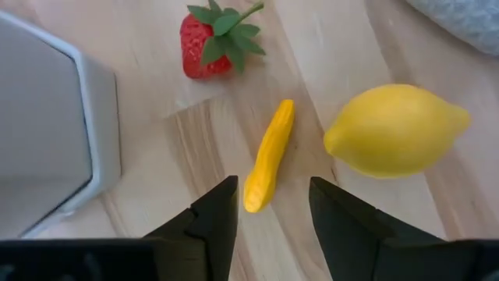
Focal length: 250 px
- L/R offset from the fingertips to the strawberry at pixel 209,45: Left 2.9 cm.
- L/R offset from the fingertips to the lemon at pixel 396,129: Right 5.0 cm.
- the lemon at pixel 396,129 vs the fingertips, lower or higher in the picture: Higher.
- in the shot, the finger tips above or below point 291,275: Above.
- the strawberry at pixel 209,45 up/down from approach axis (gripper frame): Up 5.8 cm.
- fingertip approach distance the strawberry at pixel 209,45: 2.4 cm.
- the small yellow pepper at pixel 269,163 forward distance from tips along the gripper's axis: 2.8 cm.
